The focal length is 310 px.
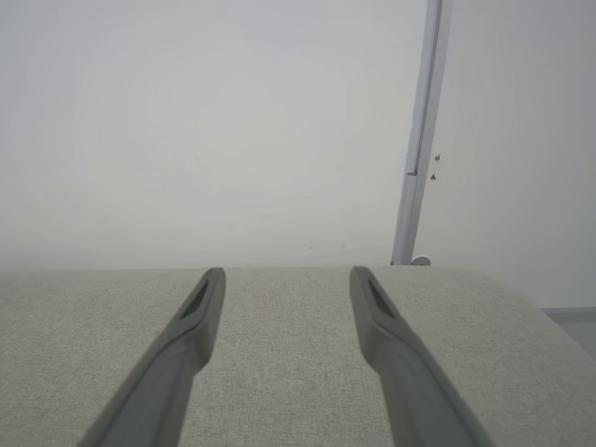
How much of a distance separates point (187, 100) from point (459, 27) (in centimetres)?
46.9

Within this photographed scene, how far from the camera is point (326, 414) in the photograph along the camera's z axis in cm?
24.2

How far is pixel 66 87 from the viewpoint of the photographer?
1.537 ft

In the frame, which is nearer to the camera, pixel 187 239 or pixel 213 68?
pixel 213 68

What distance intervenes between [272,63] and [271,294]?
1.195 ft

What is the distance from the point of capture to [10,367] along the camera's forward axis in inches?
10.67

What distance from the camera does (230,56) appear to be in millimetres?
479

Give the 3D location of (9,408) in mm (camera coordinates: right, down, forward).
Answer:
(-242, 156, 232)

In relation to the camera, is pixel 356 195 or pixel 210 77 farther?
pixel 356 195

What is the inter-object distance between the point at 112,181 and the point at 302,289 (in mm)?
405

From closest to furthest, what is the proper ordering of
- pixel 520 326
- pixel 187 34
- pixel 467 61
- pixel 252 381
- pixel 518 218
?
pixel 252 381
pixel 520 326
pixel 187 34
pixel 467 61
pixel 518 218

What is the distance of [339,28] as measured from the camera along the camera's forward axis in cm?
48.0

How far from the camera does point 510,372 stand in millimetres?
289

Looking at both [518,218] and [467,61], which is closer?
[467,61]

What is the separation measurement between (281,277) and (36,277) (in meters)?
0.369

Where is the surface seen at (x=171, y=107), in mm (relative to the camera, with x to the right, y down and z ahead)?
(-212, -194, 497)

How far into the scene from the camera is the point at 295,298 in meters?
0.373

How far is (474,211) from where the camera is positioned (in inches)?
25.46

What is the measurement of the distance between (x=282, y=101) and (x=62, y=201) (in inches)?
17.55

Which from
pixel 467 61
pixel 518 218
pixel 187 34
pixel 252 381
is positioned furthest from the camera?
pixel 518 218

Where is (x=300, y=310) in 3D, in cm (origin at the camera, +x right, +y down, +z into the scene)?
(0.2, 10.0, 35.2)

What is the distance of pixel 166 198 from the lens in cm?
55.5

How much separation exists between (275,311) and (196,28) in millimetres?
436
